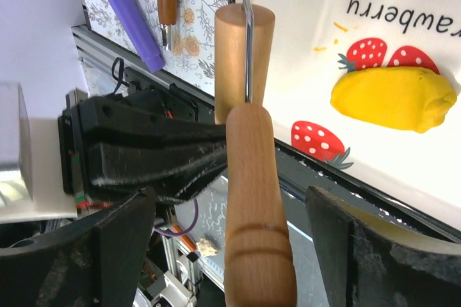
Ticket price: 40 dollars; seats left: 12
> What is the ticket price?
40 dollars
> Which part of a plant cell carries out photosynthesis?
The chloroplast
> The handle at x=255, y=211, left or right of the fingertips, and how much?
1.1 cm to the right
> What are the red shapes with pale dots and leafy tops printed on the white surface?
Strawberries
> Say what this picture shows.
A robot's gripper is positioned around a wooden-handled tool with a metal shaft, above a surface decorated with printed fruit.
> camera to the handle at x=255, y=211 distance pls
~12.2 cm
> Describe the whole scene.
A close view from a robot's gripper shows its dark fingers on either side of a turned wooden handle with a metal rod. Beyond it are a white surface with strawberry prints and a yellow object, and a patterned area with a purple item and another wooden handle. Black robot hardware and cables fill the left side.
